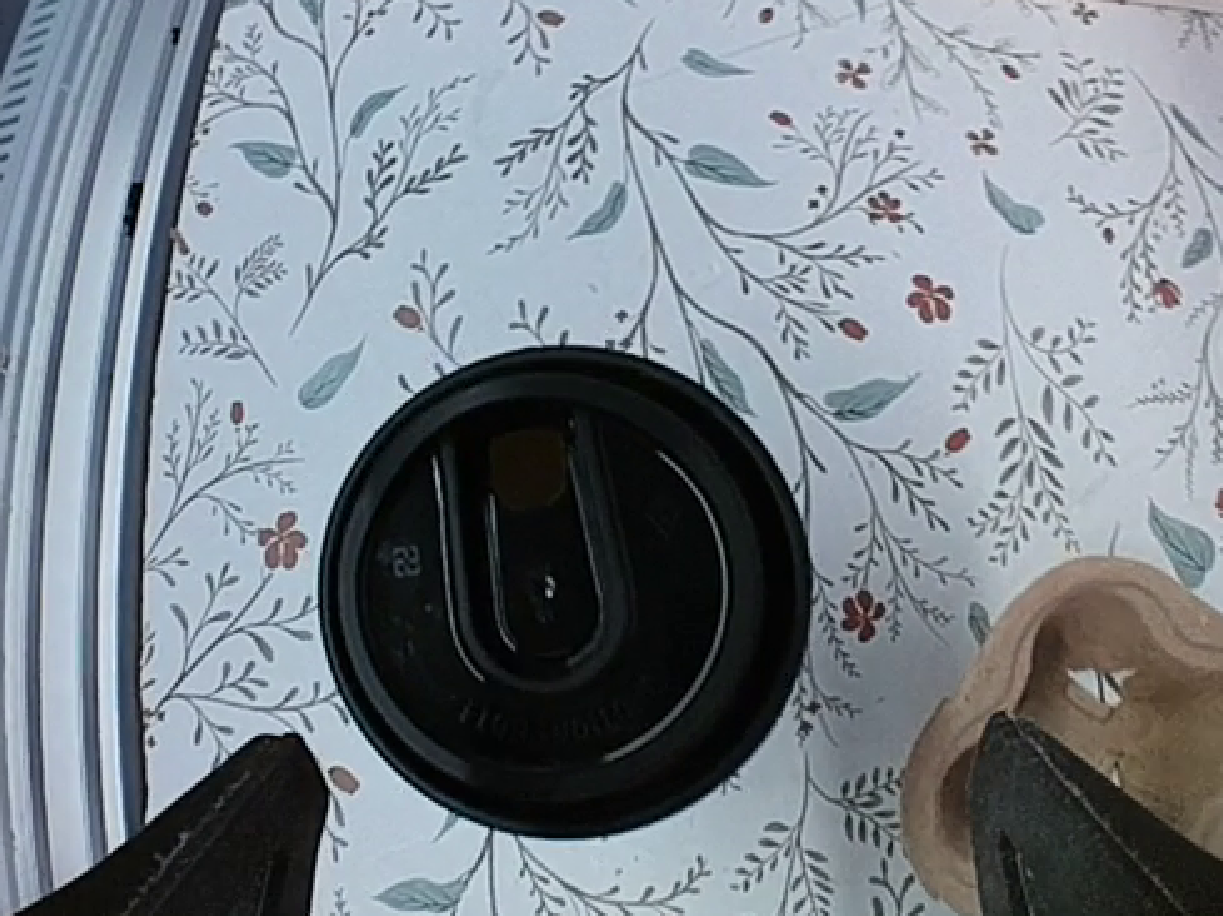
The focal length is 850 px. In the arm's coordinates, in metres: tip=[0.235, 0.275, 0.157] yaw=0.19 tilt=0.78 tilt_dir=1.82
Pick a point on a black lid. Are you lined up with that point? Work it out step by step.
Black lid: at (563, 591)
Going straight down, the gripper lands at: (651, 748)
Offset right in the image ≈ -0.013 m
Offset up in the image ≈ 0.026 m
Image right, in the arm's axes = (cos(yaw), sin(yaw)) = (cos(0.19), sin(0.19)) = (0.982, 0.189)
Image up, in the arm's axes = (-sin(yaw), cos(yaw)) = (-0.189, 0.982)
Move = offset right × image right + offset up × image up = -0.013 × (0.982, 0.189) + 0.026 × (-0.189, 0.982) = (-0.018, 0.023) m
New position = tip + move = (0.235, 0.275) + (-0.018, 0.023) = (0.217, 0.298) m
Length of the move = √((-0.018)² + 0.023²) = 0.029 m
Lined up (within 0.02 m)? 0.029 ≥ 0.02, so no
